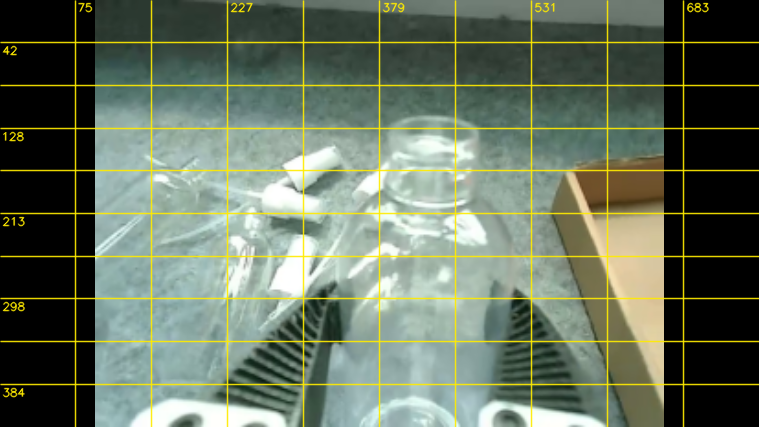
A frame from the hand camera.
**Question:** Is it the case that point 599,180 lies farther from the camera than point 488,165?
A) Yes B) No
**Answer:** B

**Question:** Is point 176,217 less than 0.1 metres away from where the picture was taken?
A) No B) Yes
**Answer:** A

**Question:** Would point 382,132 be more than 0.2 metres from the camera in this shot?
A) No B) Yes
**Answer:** B

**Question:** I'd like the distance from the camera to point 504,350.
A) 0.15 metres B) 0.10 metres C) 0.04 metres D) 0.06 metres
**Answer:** B

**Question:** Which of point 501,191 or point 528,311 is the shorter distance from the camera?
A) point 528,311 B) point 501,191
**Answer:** A

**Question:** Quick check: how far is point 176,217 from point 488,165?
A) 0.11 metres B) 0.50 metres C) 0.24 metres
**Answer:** C

